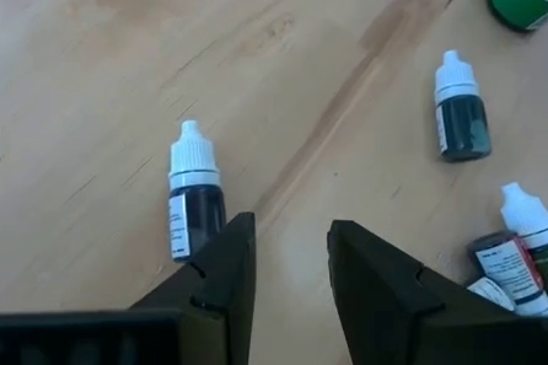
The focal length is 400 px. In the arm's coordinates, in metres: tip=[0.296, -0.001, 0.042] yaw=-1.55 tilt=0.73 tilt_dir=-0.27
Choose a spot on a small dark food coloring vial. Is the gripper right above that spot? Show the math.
Small dark food coloring vial: at (198, 215)
Where the gripper would land: (262, 251)
Gap right in the image ≈ -0.025 m
Gap up in the image ≈ 0.009 m
Image right, in the arm's axes = (cos(yaw), sin(yaw)) = (cos(-1.55), sin(-1.55)) = (0.021, -1.000)
Image up, in the arm's axes = (-sin(yaw), cos(yaw)) = (1.000, 0.021)
Move = gap right × image right + gap up × image up = -0.025 × (0.021, -1.000) + 0.009 × (1.000, 0.021) = (0.008, 0.025) m
Goal = tip + move = (0.296, -0.001) + (0.008, 0.025) = (0.304, 0.024) m
Length of the move = √(0.008² + 0.025²) = 0.026 m
Lined up (within 0.02 m)? 0.026 ≥ 0.02, so no
